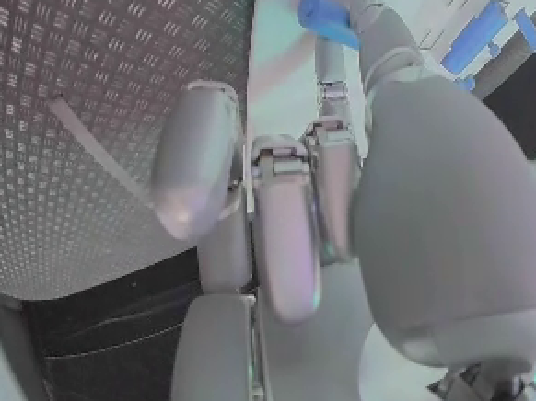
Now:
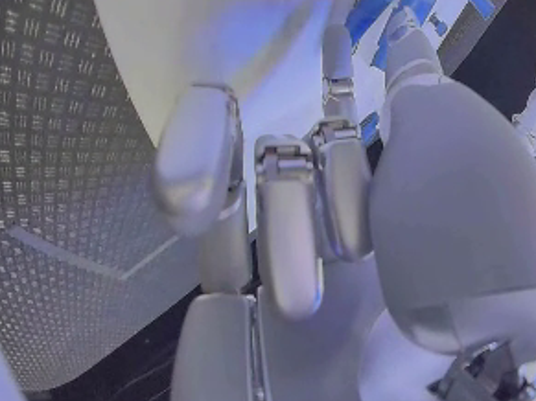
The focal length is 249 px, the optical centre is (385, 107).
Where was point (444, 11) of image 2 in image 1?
[499, 36]
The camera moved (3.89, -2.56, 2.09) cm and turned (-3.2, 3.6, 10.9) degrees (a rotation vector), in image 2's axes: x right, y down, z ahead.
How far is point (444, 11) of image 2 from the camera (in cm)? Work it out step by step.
In image 1: (499, 36)
Lens distortion: too large to triangulate
Depth by eye ≈ 28.8 cm
